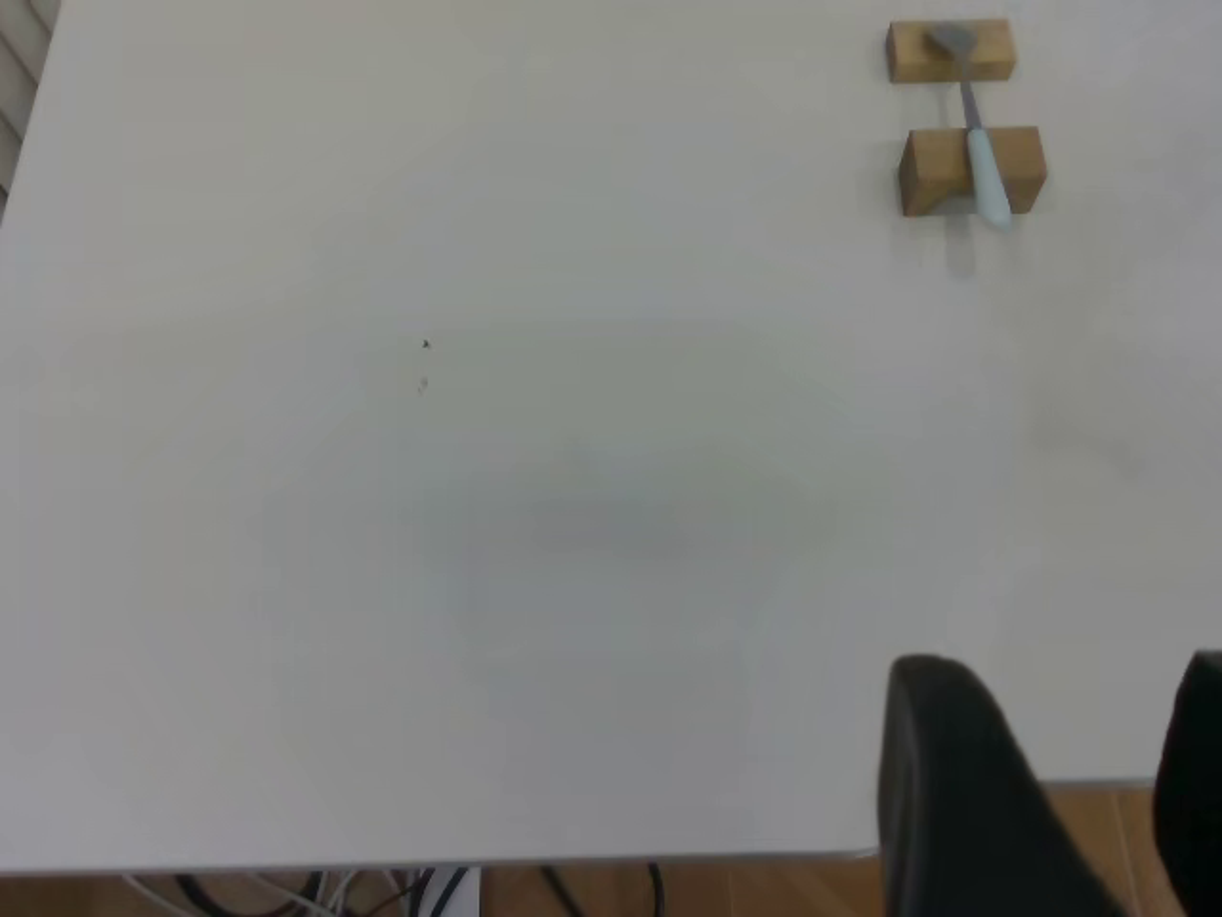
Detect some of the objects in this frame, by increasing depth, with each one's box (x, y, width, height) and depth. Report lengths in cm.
- spoon with light blue handle: [930, 25, 82, 204], 52.5 cm
- wooden block: [899, 126, 147, 90], 54.0 cm
- wooden block: [886, 19, 132, 65], 59.1 cm

